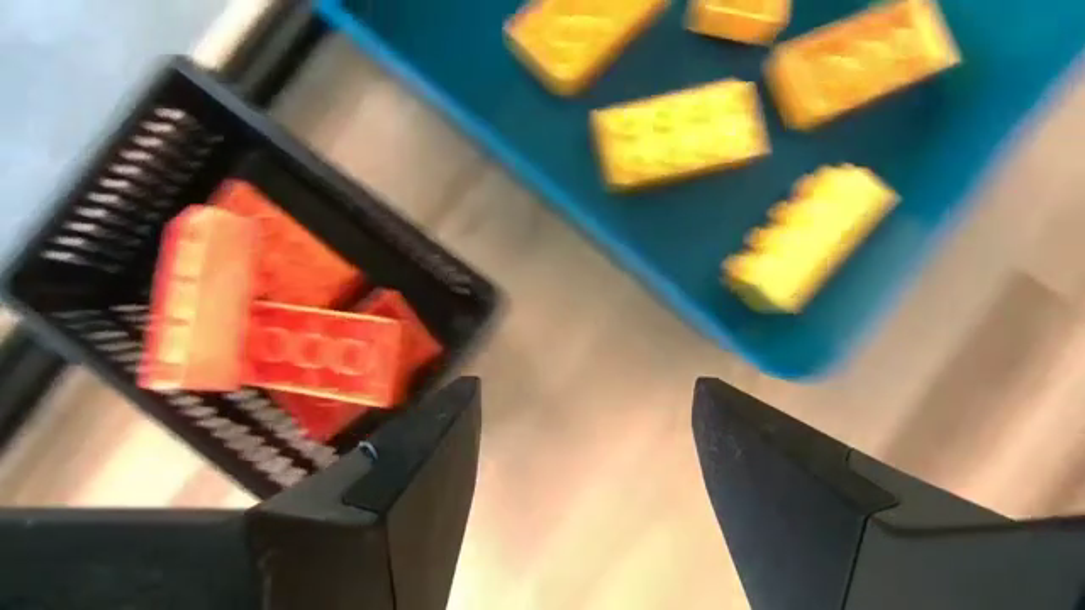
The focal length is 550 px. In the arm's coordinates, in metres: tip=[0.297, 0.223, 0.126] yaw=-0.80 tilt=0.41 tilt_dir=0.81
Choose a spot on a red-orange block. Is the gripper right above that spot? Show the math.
Red-orange block: pixel (326, 354)
Where the gripper would land: (576, 372)
Error right in the picture ≈ -0.094 m
Error up in the picture ≈ 0.009 m
Picture right, in the arm's axes = (cos(yaw), sin(yaw)) = (cos(-0.80), sin(-0.80)) = (0.697, -0.717)
Picture up, in the arm's axes = (-sin(yaw), cos(yaw)) = (0.717, 0.697)
Move = error right × picture right + error up × picture up = -0.094 × (0.697, -0.717) + 0.009 × (0.717, 0.697) = (-0.059, 0.074) m
Target = tip + move = (0.297, 0.223) + (-0.059, 0.074) = (0.238, 0.297) m
Length of the move = √((-0.059)² + 0.074²) = 0.095 m
Lined up (within 0.02 m)? 0.095 ≥ 0.02, so no
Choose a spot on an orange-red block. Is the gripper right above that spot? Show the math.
Orange-red block: pixel (200, 290)
Where the gripper would land: (576, 372)
Error right in the picture ≈ -0.132 m
Error up in the picture ≈ 0.032 m
Picture right, in the arm's axes = (cos(yaw), sin(yaw)) = (cos(-0.80), sin(-0.80)) = (0.697, -0.717)
Picture up, in the arm's axes = (-sin(yaw), cos(yaw)) = (0.717, 0.697)
Move = error right × picture right + error up × picture up = -0.132 × (0.697, -0.717) + 0.032 × (0.717, 0.697) = (-0.069, 0.117) m
Target = tip + move = (0.297, 0.223) + (-0.069, 0.117) = (0.228, 0.340) m
Length of the move = √((-0.069)² + 0.117²) = 0.136 m
Lined up (within 0.02 m)? 0.136 ≥ 0.02, so no
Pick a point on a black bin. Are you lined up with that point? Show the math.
Black bin: pixel (194, 141)
Where the gripper would land: (576, 372)
Error right in the picture ≈ -0.158 m
Error up in the picture ≈ 0.097 m
Picture right, in the arm's axes = (cos(yaw), sin(yaw)) = (cos(-0.80), sin(-0.80)) = (0.697, -0.717)
Picture up, in the arm's axes = (-sin(yaw), cos(yaw)) = (0.717, 0.697)
Move = error right × picture right + error up × picture up = -0.158 × (0.697, -0.717) + 0.097 × (0.717, 0.697) = (-0.041, 0.181) m
Target = tip + move = (0.297, 0.223) + (-0.041, 0.181) = (0.256, 0.404) m
Length of the move = √((-0.041)² + 0.181²) = 0.186 m
Lined up (within 0.02 m)? 0.186 ≥ 0.02, so no
